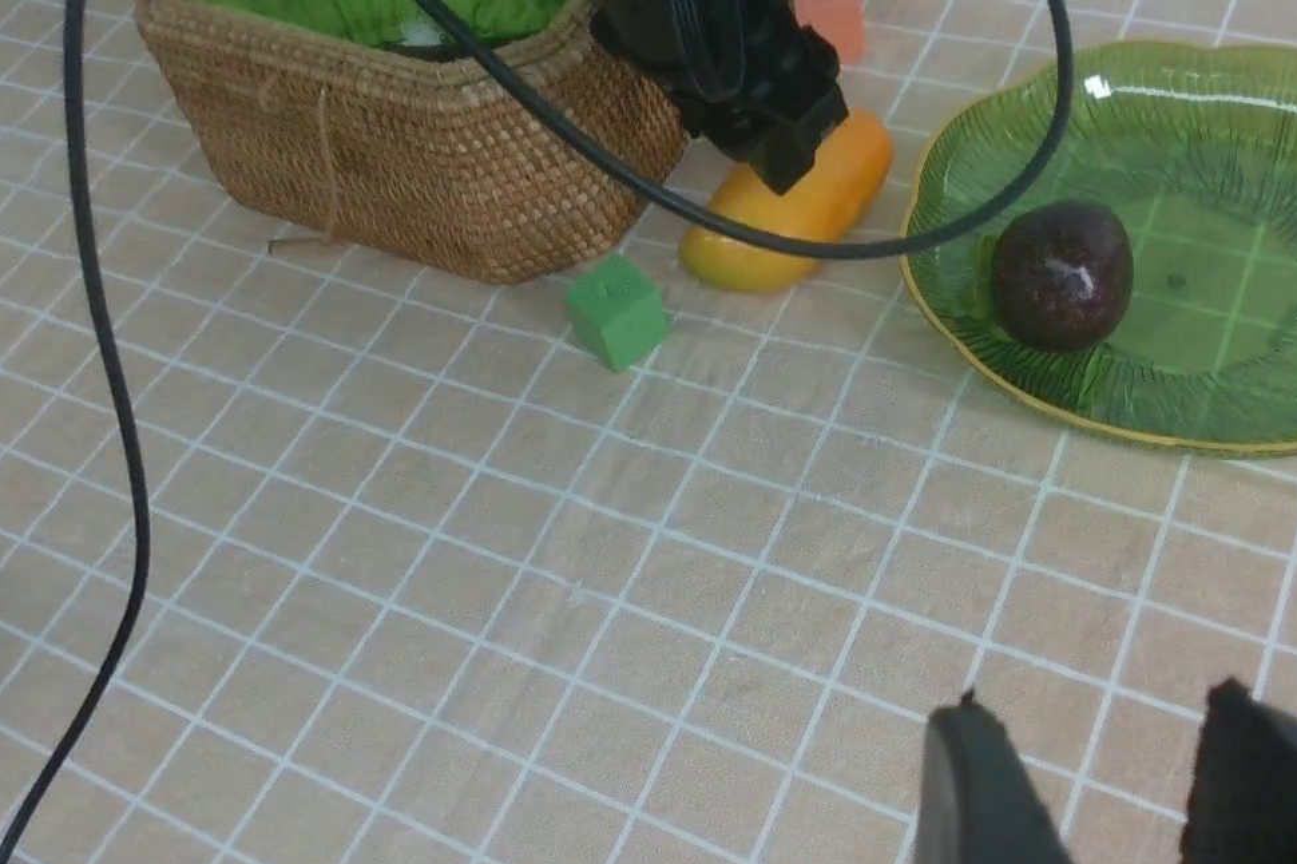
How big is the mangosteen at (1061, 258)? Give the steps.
True size ≈ 6.2 cm
Edge pixels: (1061, 202), (1061, 352)
Size in the image = 352 − 202 = 150 px
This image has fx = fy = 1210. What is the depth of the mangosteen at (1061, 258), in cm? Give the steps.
Distance from the camera = focal length × true size / size in the image = 1210 × 6.2 / 150 = 50.0 cm
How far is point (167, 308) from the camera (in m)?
0.670
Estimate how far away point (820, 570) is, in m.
0.510
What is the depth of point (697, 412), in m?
0.567
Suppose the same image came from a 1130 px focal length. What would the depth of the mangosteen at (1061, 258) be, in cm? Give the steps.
Distance from the camera = focal length × true size / size in the image = 1130 × 6.2 / 150 = 46.7 cm
